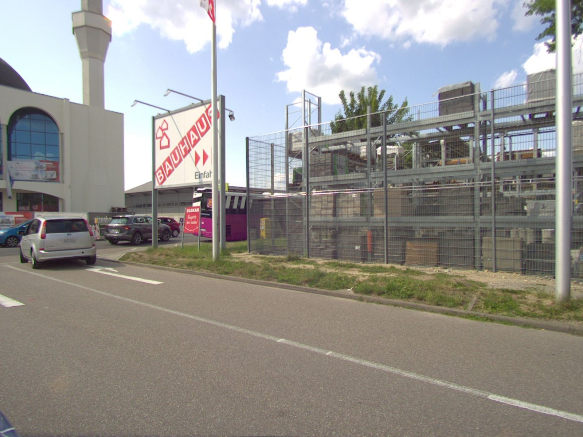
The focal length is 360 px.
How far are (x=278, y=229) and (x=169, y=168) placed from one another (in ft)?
17.7

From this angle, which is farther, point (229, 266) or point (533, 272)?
point (229, 266)

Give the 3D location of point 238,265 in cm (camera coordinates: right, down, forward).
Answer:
(-151, 129, 1013)

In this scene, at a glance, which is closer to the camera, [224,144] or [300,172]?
[224,144]

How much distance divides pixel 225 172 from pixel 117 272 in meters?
4.70

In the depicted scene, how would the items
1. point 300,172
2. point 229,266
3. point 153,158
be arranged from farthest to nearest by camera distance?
point 153,158, point 300,172, point 229,266

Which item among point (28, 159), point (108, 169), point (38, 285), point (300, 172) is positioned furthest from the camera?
point (108, 169)

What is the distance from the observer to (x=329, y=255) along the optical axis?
11.0 m

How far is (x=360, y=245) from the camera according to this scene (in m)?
10.8

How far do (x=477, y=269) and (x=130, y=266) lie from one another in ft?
32.6

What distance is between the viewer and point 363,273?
8.67 meters

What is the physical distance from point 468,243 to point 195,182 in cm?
897

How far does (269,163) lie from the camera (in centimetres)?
1211

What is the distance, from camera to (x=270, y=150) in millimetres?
13763

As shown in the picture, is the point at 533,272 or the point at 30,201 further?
the point at 30,201

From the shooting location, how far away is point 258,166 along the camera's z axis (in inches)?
488

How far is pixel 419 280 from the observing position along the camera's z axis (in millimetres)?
7672

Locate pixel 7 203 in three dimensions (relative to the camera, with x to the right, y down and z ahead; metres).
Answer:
(-23.65, -1.19, 28.78)

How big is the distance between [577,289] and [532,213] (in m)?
2.04

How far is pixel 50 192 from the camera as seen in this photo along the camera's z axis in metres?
30.0

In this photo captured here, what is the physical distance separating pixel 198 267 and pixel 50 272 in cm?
423

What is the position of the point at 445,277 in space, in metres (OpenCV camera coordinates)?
(3.24, 1.21, 7.94)

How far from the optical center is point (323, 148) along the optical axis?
43.6ft
